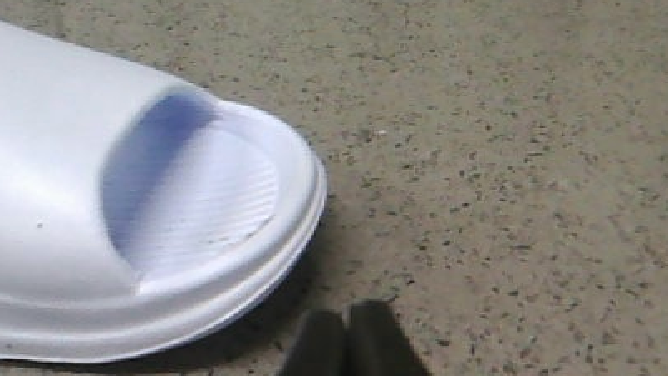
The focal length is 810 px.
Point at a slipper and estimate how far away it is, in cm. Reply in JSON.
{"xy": [45, 197], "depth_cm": 17.7}
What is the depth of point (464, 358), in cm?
19.2
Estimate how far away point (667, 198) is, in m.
0.25
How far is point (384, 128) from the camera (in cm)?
28.1
